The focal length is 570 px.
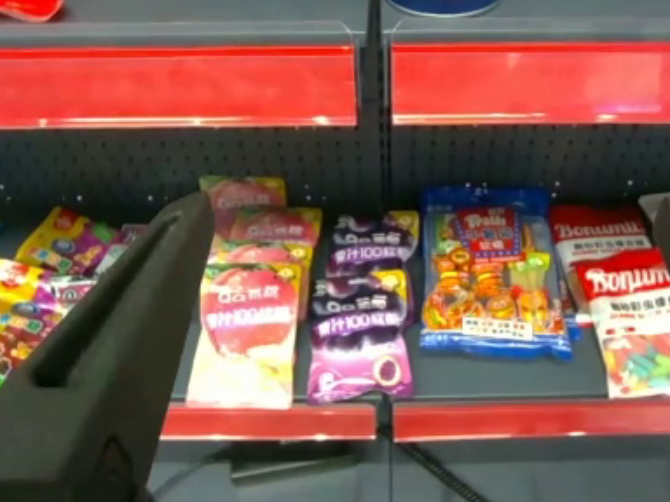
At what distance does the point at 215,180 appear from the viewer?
76.4 cm

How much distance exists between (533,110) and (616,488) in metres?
0.822

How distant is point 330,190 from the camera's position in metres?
0.767

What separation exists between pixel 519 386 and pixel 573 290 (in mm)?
135

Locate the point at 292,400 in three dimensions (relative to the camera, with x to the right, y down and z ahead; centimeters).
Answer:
(-4.4, 15.4, 60.2)

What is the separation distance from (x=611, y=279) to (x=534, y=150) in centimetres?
18.5

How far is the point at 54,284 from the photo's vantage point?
0.713 m

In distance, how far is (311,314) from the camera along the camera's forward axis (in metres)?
0.661

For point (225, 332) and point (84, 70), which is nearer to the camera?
point (84, 70)

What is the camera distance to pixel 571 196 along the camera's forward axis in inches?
29.29

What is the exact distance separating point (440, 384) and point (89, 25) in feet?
1.480

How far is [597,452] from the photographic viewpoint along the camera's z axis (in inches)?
35.89

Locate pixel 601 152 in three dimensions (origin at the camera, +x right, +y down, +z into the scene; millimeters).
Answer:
(332, -123, 689)

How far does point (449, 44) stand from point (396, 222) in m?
0.452

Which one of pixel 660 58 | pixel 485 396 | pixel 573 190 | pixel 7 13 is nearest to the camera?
pixel 660 58

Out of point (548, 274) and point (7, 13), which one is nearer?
point (7, 13)

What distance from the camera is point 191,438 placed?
0.629m

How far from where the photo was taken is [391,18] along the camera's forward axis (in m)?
0.294

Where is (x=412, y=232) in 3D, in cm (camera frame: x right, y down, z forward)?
(9.6, -2.2, 70.9)

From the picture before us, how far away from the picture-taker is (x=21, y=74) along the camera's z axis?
312 mm

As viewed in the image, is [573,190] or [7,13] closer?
[7,13]

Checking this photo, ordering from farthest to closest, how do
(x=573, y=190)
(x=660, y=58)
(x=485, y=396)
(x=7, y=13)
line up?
(x=573, y=190)
(x=485, y=396)
(x=7, y=13)
(x=660, y=58)

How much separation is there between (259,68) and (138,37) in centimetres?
6.2
